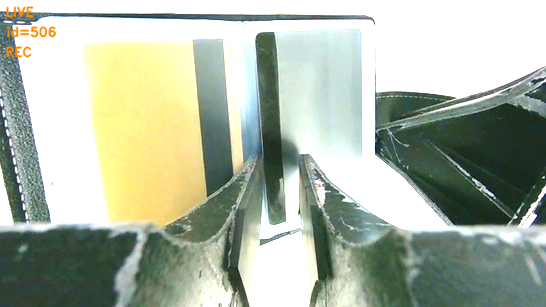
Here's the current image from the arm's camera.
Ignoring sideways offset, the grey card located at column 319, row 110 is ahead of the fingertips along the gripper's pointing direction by 2 cm.
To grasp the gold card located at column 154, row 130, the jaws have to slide left.
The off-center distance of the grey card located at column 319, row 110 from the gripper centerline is 2 cm right.
